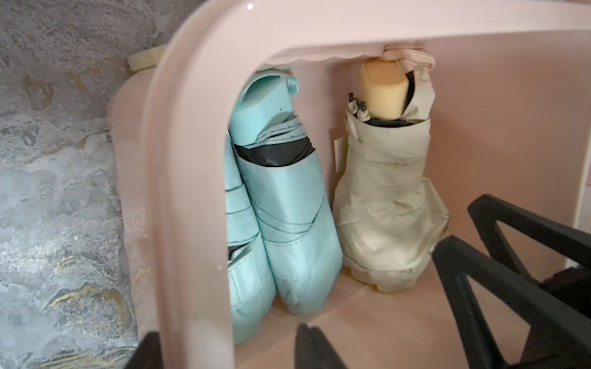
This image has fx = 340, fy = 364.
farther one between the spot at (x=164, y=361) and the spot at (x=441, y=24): The spot at (x=441, y=24).
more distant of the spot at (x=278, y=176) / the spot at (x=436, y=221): The spot at (x=436, y=221).
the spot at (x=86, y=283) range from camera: 7.4 in.
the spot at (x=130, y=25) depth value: 6.6 in.
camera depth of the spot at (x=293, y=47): 2.8 in.
